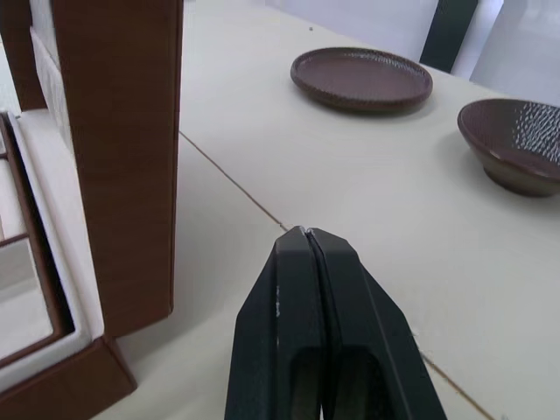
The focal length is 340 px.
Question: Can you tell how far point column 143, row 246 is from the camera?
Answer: 120 mm.

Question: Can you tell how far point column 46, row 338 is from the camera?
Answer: 119 mm.

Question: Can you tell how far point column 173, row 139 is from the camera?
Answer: 103 mm.

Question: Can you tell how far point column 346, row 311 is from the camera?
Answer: 62 mm.

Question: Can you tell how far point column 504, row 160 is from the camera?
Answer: 259 mm.

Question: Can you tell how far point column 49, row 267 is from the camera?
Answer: 143 mm.

